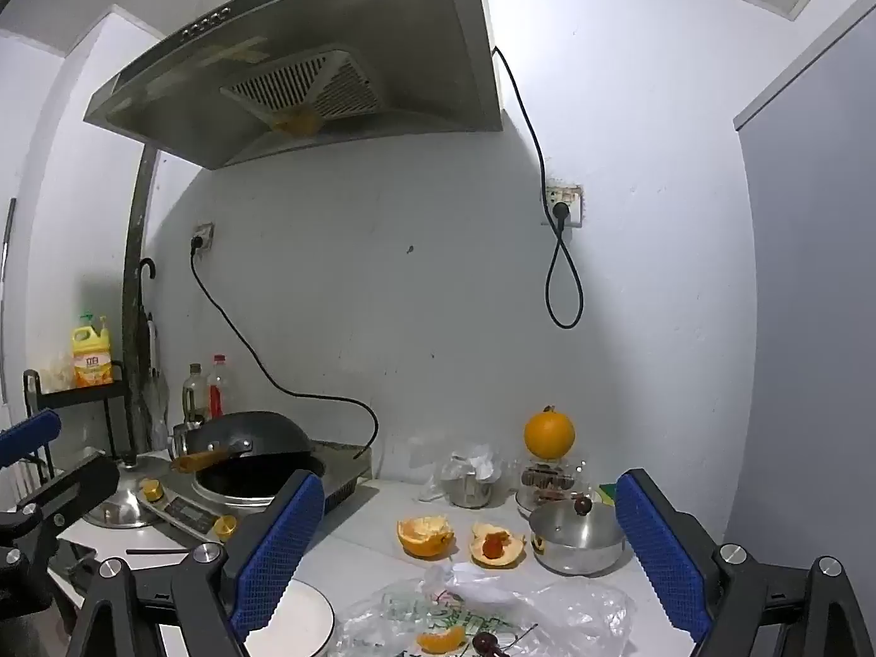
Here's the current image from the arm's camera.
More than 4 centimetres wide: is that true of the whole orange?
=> yep
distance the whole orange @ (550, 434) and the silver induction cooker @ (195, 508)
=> ~62.6 centimetres
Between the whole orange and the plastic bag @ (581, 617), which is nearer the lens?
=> the plastic bag
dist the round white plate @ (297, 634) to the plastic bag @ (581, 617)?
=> ~32.7 centimetres
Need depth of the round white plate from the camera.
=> ~34.4 centimetres
